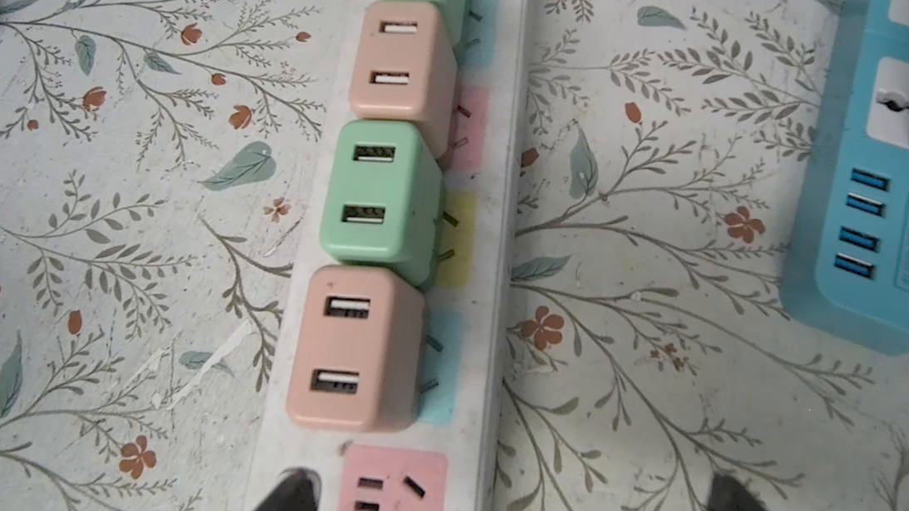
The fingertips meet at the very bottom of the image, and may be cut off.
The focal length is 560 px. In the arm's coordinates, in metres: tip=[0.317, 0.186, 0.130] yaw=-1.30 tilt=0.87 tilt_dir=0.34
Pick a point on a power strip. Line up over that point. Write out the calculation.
Power strip: pixel (509, 88)
Going straight down, the gripper lands at: (530, 471)
Offset right in the picture ≈ -0.004 m
Offset up in the picture ≈ 0.130 m
Picture right, in the arm's axes = (cos(yaw), sin(yaw)) = (cos(-1.30), sin(-1.30)) = (0.267, -0.964)
Picture up, in the arm's axes = (-sin(yaw), cos(yaw)) = (0.964, 0.267)
Move = offset right * picture right + offset up * picture up = -0.004 * (0.267, -0.964) + 0.130 * (0.964, 0.267) = (0.124, 0.039) m
Target = tip + move = (0.317, 0.186) + (0.124, 0.039) = (0.441, 0.225) m
Length of the move = sqrt(0.124^2 + 0.039^2) = 0.130 m
Lined up already (within 0.02 m)? 0.130 >= 0.02, so no
